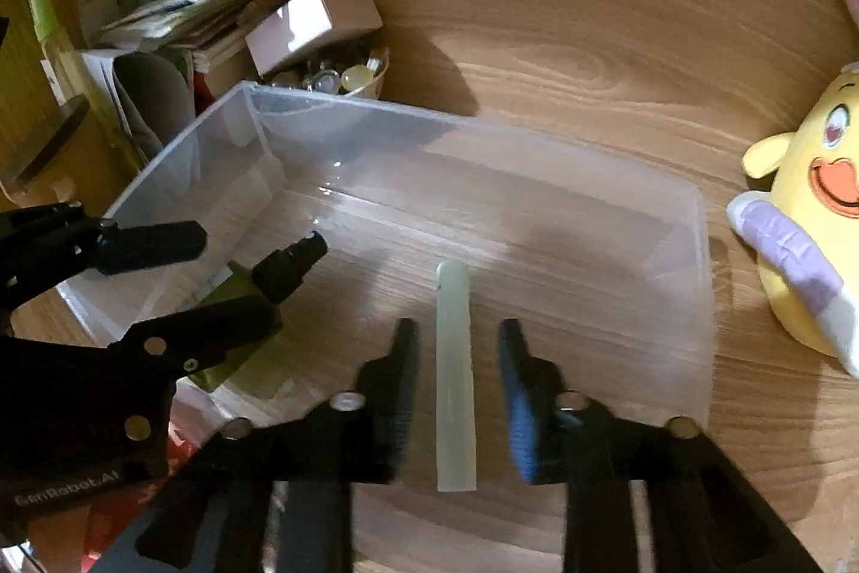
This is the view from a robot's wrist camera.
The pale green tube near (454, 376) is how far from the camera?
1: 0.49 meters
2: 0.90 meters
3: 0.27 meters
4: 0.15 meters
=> 4
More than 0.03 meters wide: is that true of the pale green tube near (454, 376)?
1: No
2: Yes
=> 1
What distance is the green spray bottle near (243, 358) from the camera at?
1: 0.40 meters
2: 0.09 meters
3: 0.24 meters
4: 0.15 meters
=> 4
